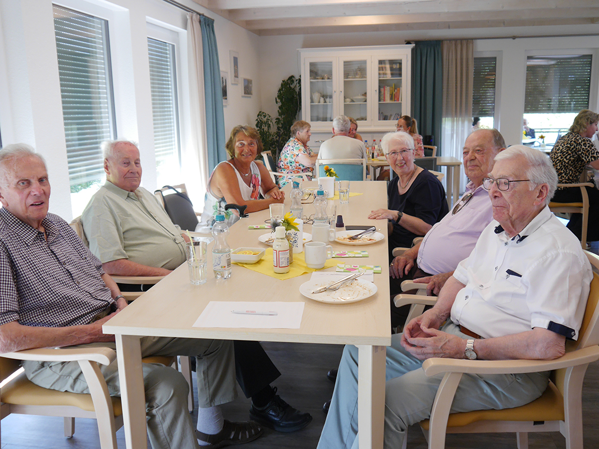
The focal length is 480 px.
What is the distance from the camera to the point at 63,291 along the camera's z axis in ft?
5.41

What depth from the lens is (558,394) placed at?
140 centimetres

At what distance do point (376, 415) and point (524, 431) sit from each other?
0.46 m

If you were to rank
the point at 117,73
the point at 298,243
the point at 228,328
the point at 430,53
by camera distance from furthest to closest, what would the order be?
the point at 430,53
the point at 117,73
the point at 298,243
the point at 228,328

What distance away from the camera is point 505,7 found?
5942 mm

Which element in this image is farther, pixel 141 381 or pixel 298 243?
pixel 298 243

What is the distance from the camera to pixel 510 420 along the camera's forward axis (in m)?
1.35

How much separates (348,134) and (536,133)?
3.72 meters

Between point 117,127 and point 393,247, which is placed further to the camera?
point 117,127

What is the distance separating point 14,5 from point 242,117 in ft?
14.4

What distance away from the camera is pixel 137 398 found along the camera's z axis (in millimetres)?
1432

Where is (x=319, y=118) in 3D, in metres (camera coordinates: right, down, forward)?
(0.32, -1.67, 7.57)

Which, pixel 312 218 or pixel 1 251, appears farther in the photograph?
pixel 312 218

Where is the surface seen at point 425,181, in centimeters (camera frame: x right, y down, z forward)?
(75, -25, 284)

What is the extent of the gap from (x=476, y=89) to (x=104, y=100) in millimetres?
6111

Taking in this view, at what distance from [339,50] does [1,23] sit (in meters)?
5.17

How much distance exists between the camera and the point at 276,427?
198 cm

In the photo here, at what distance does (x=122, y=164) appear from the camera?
2266 millimetres

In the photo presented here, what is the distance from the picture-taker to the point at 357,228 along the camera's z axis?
7.70 ft

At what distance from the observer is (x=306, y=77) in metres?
7.42

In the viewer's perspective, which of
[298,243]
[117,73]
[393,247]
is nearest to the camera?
[298,243]

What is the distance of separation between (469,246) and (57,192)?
8.52 feet

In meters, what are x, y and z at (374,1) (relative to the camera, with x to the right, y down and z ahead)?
(0.87, -2.58, 5.59)
